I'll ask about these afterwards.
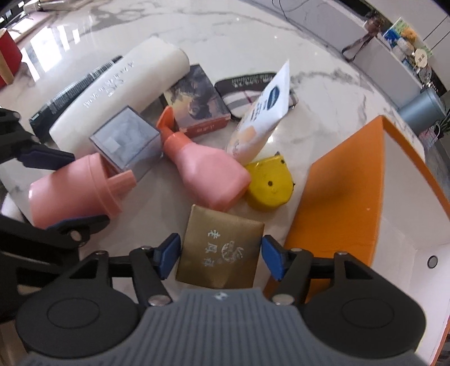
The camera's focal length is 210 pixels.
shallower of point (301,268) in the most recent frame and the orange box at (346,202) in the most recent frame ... point (301,268) in the most recent frame
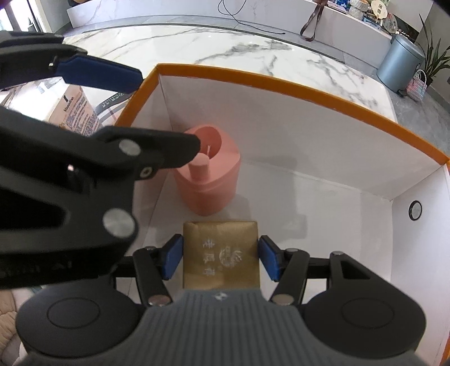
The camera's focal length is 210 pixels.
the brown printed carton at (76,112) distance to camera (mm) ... 158
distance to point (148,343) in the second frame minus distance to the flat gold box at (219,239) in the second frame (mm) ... -90
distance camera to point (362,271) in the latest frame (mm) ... 67
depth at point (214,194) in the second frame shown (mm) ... 166
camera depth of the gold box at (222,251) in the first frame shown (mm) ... 132
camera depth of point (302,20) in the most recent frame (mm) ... 1036
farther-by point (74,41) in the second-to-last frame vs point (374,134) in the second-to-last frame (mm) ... 90
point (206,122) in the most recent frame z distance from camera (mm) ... 188
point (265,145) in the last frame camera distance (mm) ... 198
